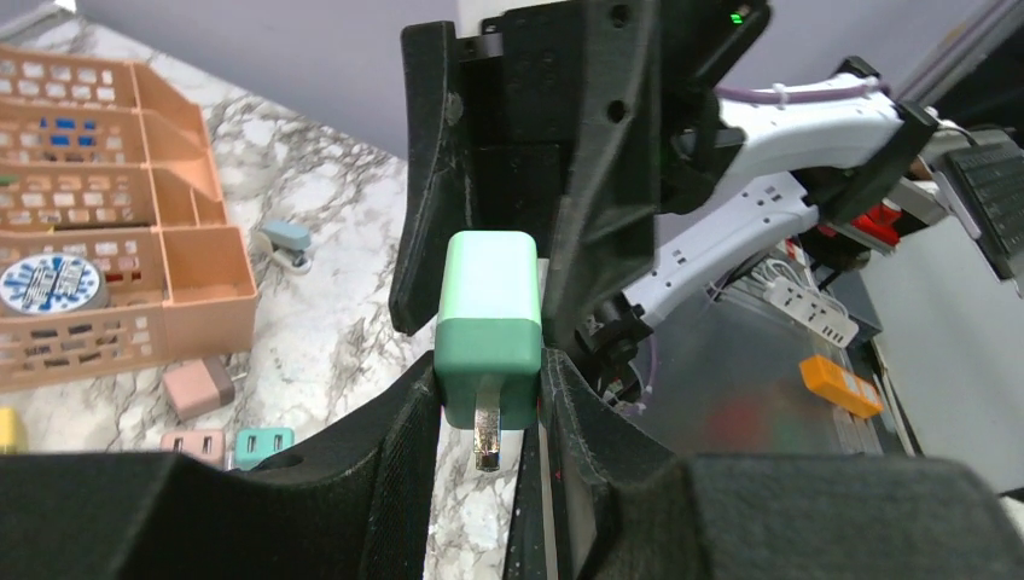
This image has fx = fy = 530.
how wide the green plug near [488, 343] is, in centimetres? 2.6
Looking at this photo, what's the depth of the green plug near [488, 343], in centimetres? 12.7
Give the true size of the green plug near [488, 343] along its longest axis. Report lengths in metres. 0.064
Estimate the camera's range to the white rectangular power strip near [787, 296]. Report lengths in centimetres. 91.5
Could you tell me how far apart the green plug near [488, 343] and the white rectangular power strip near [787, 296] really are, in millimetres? 924
